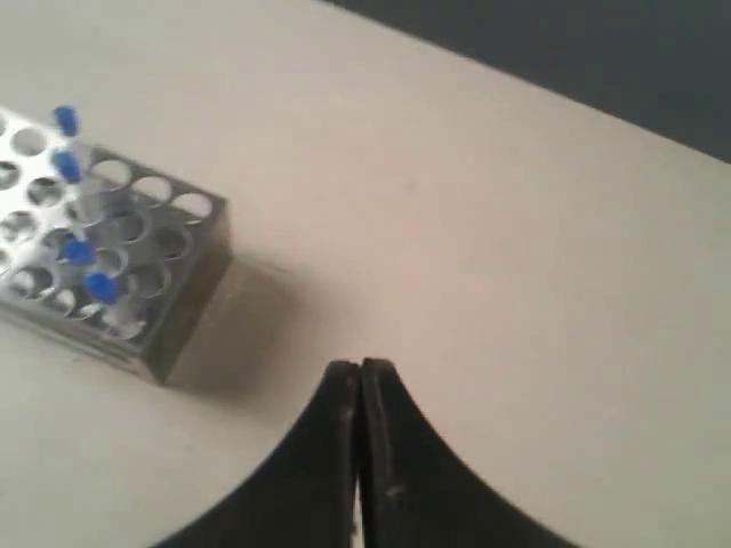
Would you say pixel [676, 45] is behind pixel [408, 292], depth-wise, from the camera's view?
Yes.

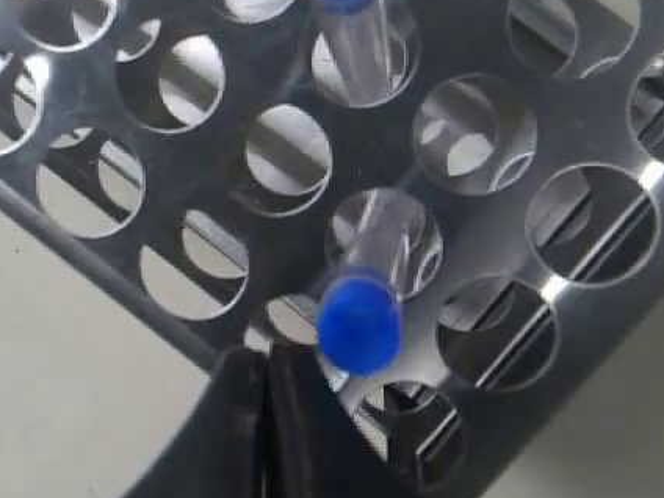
Would you say pixel [113, 55] is behind pixel [60, 407], depth-wise, from the camera's view?
No.

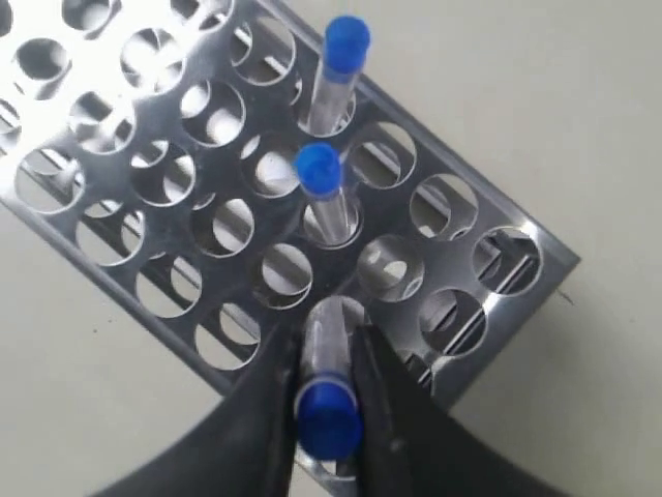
Would you say pixel [279, 351] is behind pixel [415, 223], depth-wise, from the camera's view?
No.

